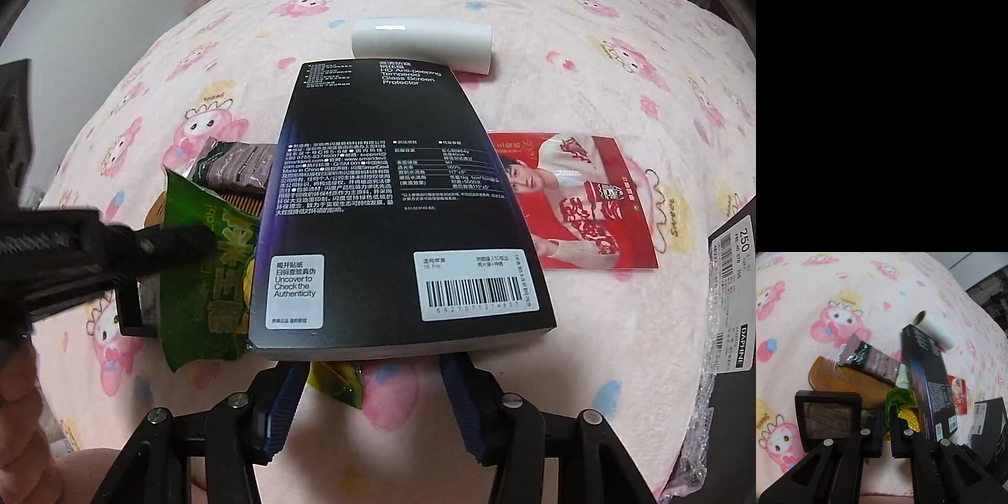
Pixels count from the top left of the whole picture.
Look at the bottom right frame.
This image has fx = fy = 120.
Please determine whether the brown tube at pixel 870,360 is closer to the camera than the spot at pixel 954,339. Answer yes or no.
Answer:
Yes.
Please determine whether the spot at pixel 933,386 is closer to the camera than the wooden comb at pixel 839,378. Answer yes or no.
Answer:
No.
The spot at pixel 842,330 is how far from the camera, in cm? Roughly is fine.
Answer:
Approx. 14 centimetres.
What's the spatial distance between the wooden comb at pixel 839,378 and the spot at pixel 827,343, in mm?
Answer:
Approx. 44 millimetres.
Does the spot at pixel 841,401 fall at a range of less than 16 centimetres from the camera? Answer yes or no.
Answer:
Yes.
